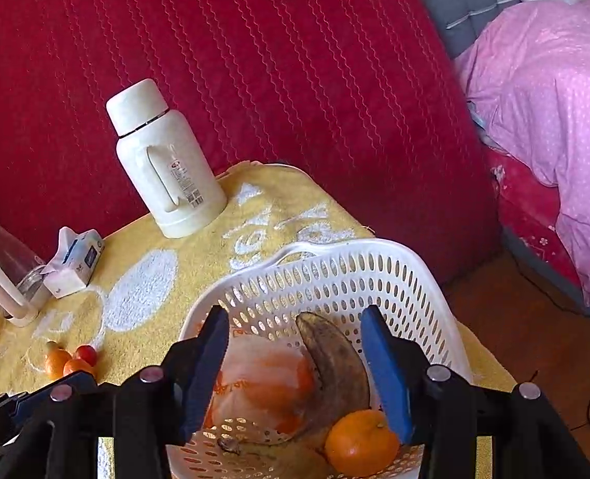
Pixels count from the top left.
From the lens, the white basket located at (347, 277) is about 23 centimetres away.
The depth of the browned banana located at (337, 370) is 19 centimetres.
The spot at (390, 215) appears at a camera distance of 97 centimetres.
